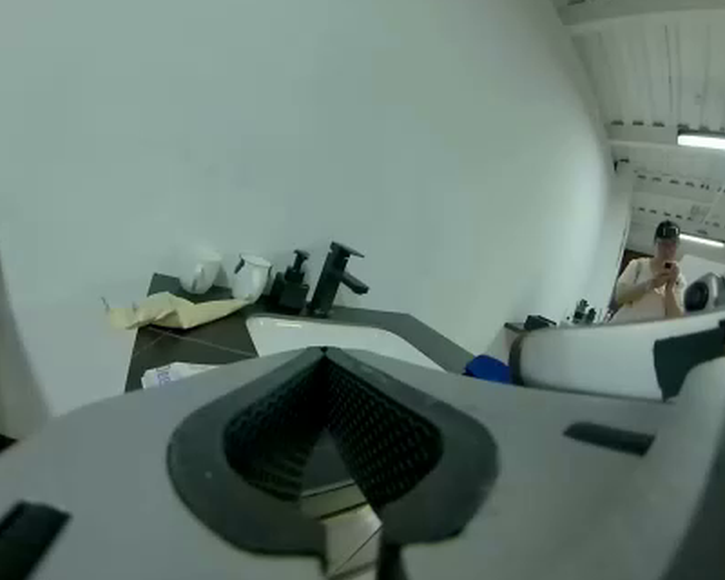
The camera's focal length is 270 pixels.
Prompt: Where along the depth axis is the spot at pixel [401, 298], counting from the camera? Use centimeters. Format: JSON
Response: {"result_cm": 89.9}

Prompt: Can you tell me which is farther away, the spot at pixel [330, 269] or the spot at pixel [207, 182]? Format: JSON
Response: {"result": "spot at pixel [330, 269]"}

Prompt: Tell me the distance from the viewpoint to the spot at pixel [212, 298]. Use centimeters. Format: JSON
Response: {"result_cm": 50.5}

